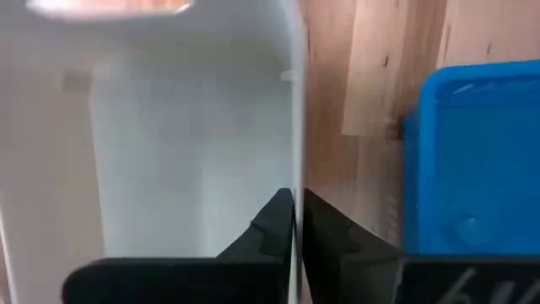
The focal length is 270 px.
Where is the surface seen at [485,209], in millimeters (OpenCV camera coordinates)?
(115, 30, 146)

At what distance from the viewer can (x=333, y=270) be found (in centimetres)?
6.5

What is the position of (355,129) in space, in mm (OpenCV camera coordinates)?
(46, -14, 150)

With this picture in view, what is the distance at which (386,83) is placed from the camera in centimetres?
14.5

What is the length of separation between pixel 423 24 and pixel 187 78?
12.9cm

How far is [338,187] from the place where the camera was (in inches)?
6.13

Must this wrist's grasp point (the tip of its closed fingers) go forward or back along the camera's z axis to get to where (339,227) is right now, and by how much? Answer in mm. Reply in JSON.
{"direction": "back", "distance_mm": 38}

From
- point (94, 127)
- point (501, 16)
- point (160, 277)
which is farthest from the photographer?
point (94, 127)

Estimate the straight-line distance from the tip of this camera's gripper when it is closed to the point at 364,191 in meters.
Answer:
0.061

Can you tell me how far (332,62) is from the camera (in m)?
0.147

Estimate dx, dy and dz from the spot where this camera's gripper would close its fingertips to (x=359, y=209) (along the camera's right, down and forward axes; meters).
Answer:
(0.040, 0.012, 0.046)

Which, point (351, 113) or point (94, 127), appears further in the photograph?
point (94, 127)

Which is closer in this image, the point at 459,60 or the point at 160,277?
the point at 160,277

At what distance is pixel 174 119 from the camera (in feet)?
0.533

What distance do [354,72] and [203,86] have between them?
0.084 m

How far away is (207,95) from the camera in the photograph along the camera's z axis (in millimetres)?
157

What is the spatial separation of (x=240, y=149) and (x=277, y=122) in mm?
27

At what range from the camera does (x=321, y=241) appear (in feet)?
0.239

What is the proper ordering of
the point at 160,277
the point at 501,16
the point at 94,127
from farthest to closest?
1. the point at 94,127
2. the point at 501,16
3. the point at 160,277

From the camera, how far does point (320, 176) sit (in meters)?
0.156

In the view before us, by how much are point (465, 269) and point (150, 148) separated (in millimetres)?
166

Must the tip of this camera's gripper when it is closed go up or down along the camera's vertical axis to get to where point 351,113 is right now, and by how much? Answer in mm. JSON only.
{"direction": "up", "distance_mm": 41}

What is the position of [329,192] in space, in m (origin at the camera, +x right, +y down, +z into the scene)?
(0.033, 0.022, 0.157)

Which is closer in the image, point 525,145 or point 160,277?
point 160,277

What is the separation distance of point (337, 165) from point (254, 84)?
0.065m

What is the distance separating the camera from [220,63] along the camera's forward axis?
15.2cm

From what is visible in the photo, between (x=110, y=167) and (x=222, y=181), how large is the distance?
0.073 metres
